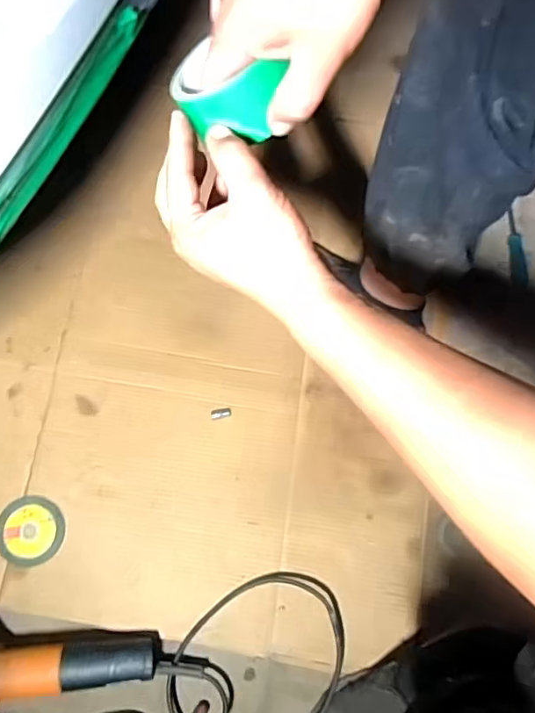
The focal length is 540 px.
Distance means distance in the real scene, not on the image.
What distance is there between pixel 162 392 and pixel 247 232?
0.425m

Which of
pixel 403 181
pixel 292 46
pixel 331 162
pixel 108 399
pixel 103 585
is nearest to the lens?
pixel 292 46

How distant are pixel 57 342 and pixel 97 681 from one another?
1.419ft

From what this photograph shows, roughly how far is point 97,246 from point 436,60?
536 mm

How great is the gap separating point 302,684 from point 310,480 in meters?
0.250

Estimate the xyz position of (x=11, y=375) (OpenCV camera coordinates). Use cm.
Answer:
(-35.1, 2.7, 72.0)

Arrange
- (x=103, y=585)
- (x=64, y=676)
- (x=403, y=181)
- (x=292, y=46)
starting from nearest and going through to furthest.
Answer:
(x=292, y=46)
(x=403, y=181)
(x=64, y=676)
(x=103, y=585)

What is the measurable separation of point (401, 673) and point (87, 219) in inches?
29.00

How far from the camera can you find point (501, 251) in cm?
87.1

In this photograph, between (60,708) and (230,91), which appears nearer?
(230,91)

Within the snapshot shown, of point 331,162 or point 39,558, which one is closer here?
point 39,558

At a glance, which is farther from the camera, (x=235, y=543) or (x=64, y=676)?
(x=235, y=543)

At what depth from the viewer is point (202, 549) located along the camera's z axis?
0.679 metres

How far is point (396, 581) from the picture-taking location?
68.4 cm

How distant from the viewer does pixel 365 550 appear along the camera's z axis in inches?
27.48

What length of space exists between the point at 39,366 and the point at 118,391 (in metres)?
0.114

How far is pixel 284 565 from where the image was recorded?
679mm

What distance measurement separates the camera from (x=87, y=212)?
2.695 ft

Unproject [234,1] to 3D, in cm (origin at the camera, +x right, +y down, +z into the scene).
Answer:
(-2.0, -20.2, 32.6)

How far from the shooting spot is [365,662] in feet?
2.094

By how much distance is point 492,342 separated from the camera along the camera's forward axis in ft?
2.687

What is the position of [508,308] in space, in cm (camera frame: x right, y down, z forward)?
(35.6, -6.8, 84.3)

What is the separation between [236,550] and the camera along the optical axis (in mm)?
683
